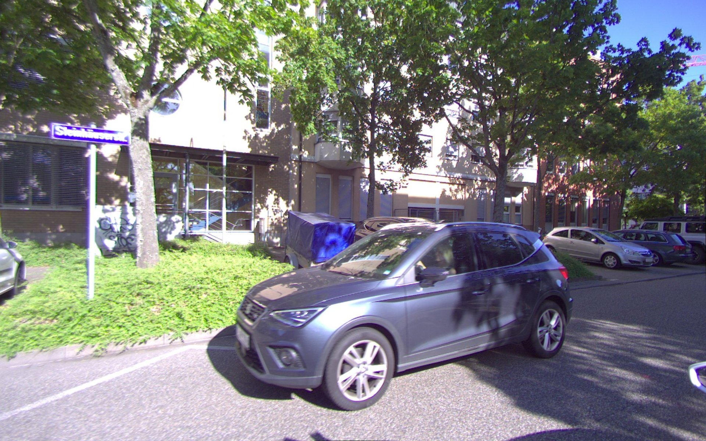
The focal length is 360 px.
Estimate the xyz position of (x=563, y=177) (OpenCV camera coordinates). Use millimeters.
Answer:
(15785, -3336, 27522)

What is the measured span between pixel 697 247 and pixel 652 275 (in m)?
7.23

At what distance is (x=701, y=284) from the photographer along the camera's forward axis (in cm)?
965

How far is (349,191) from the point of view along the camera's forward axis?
20.4m

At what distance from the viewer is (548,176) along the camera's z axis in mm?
29667

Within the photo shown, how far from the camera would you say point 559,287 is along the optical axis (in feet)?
14.0

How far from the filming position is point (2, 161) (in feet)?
43.2

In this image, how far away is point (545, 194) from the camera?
107 feet

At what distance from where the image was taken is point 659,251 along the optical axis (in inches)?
574

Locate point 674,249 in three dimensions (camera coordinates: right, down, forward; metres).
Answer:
(12.70, 1.00, 14.39)

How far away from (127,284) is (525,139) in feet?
35.7

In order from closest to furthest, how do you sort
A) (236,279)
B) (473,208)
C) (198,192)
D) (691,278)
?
(236,279) → (691,278) → (198,192) → (473,208)

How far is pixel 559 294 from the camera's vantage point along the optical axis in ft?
13.9

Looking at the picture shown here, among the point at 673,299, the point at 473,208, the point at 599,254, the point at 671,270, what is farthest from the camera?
the point at 473,208

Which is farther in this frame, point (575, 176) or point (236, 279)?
point (575, 176)

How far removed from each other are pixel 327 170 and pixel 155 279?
1478cm

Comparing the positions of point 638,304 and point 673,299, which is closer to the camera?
point 638,304

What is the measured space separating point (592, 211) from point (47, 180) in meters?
38.8

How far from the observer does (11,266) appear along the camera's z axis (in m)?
6.56

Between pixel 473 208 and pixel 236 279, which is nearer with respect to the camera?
pixel 236 279

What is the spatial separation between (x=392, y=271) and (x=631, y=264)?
13.9 m

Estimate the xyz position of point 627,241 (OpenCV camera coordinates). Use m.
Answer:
(10.14, 0.66, 13.52)

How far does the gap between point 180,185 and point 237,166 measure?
433 cm
